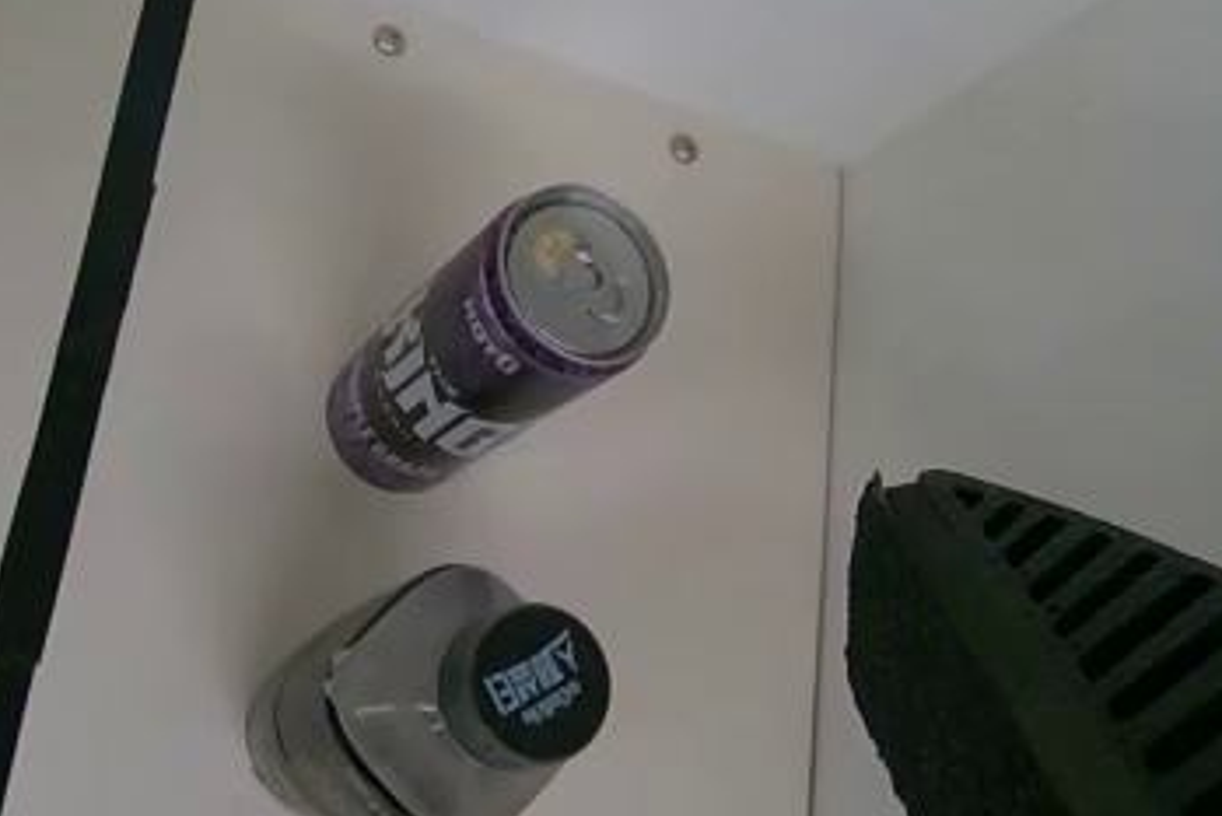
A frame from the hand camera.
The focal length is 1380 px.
Prompt: Is the can located at x=544, y=306 too wide to fit in a gripper that opens to 2.7 cm? Write 1 for yes and 0 for no.
Response: 1

Prompt: Toward the can located at x=544, y=306, does the bottle located at x=435, y=709 need to move up or down in the image?
Response: Up.

